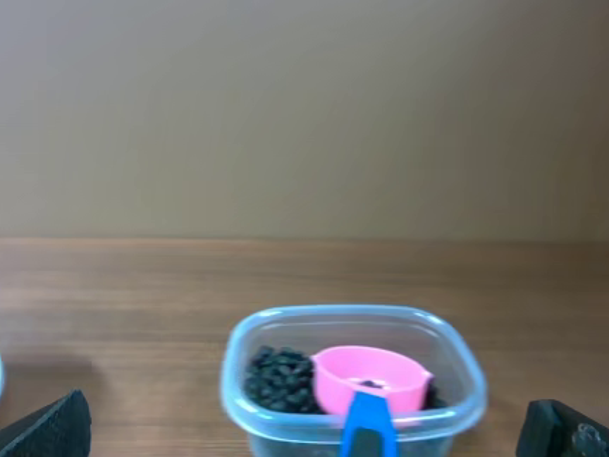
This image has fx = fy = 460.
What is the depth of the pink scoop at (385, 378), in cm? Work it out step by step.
Actual size ~ 7.6 cm
Edge pixels: (315, 380), (432, 377)
Size in pixels = sqrt((432 - 315)**2 + (380 - 377)**2) = 117 px
Depth = focal length * actual size / size in pixels = 460 * 7.6 / 117 = 29.9 cm
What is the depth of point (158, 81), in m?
0.54
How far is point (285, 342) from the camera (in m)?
0.34
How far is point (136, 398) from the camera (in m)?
0.35
